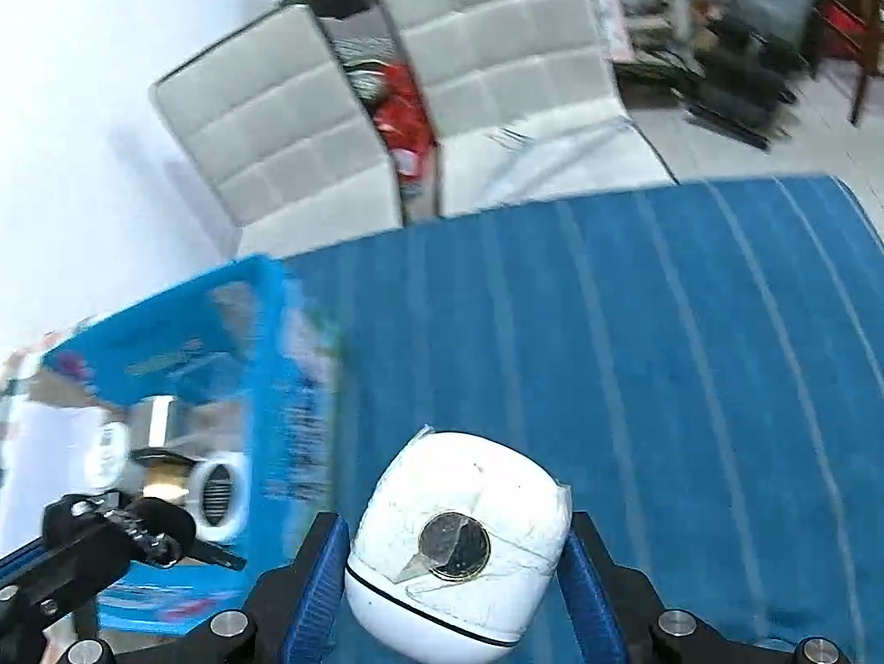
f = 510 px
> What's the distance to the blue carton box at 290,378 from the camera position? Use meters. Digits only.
0.312
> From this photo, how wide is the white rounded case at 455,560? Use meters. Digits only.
0.044
